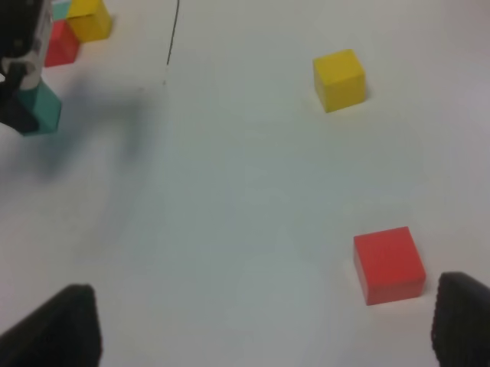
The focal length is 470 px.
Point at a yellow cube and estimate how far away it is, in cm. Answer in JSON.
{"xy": [339, 72], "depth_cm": 41.7}
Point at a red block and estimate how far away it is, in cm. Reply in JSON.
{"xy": [387, 258], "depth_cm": 31.1}
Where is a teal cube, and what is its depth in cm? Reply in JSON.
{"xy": [41, 102], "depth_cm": 38.3}
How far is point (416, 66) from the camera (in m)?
0.458
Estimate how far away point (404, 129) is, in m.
0.414
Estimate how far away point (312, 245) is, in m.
0.362
